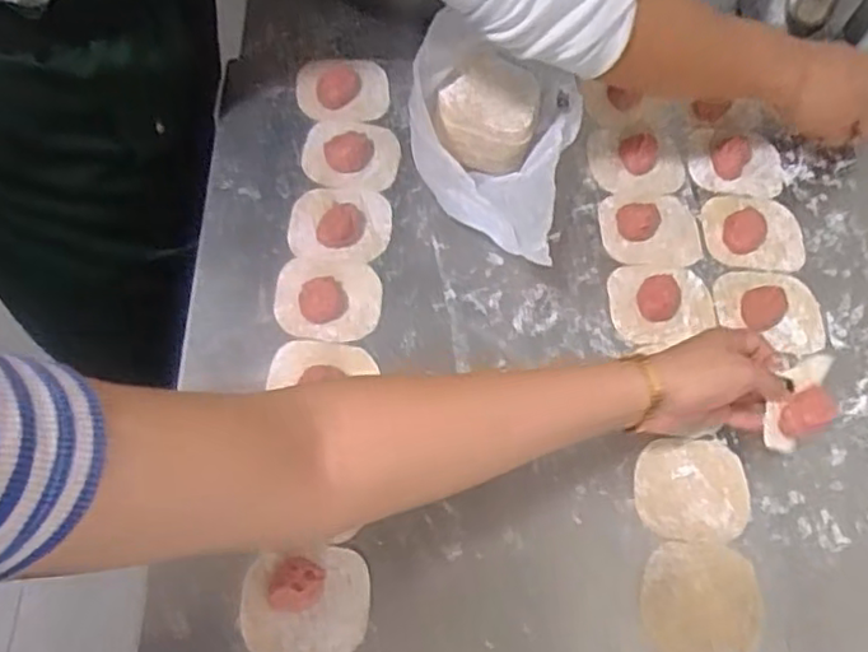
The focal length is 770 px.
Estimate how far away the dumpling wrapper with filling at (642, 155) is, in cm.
69.3
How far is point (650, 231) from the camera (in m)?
0.645
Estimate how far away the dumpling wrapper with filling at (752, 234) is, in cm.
66.3
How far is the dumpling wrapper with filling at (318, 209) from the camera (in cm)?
64.6
